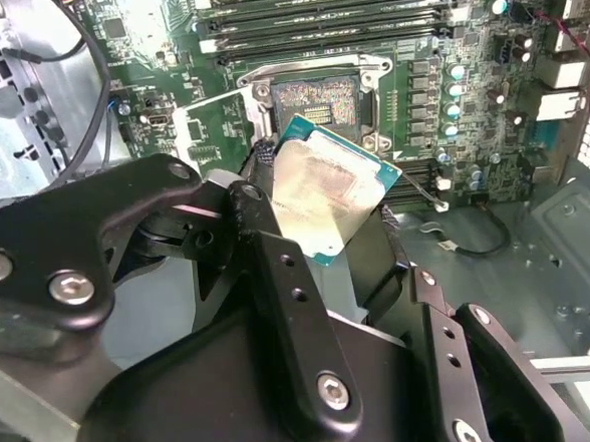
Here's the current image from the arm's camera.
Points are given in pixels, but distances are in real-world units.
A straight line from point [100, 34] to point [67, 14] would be 2.0 cm long.
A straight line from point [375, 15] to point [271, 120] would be 9.3 cm long.
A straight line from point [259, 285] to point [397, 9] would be 22.2 cm long.
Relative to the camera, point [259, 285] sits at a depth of 8.0 cm.
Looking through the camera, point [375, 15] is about 24.0 cm away.
